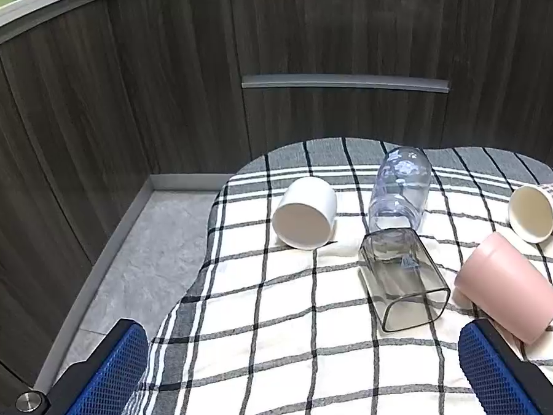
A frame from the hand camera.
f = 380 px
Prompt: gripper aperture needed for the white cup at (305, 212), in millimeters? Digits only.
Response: 65

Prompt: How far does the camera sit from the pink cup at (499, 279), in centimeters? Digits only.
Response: 32.3

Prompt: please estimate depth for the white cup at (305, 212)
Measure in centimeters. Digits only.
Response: 40.9

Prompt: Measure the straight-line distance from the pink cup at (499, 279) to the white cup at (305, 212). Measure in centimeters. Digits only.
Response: 21.4

